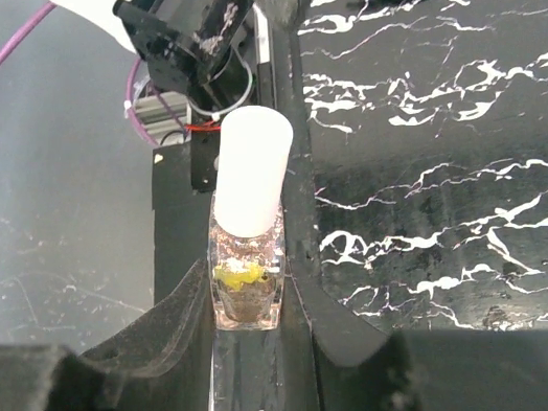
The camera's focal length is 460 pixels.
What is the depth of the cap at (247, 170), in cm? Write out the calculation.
True size ≈ 1.5 cm
Edge pixels: (218, 168), (284, 174)
Size in the image = √((284 − 218)² + (174 − 168)²) = 66 px
Depth = focal length × true size ÷ size in the image = 460 × 1.5 ÷ 66 = 10.5 cm
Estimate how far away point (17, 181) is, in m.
0.498
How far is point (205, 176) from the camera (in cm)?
42.0
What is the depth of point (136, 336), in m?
0.083
